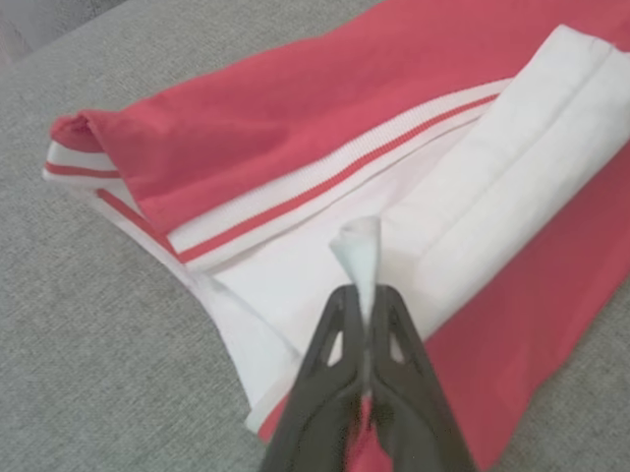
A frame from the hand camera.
The depth of the surface at (371, 367) is 8.0 cm.
The z-distance from the camera to the surface at (565, 143) is 13.1 cm.
The surface at (217, 292) and the surface at (459, 1) differ in depth, and the closer of them is the surface at (217, 292).
In camera coordinates, the surface at (106, 189) has a depth of 17.1 cm.
The z-distance from the camera to the surface at (226, 462) is 13.8 cm.
distance from the surface at (106, 189) to the surface at (459, 1) is roughly 14.7 cm
Along the camera's viewing axis, the surface at (231, 427) is 14.3 cm out.
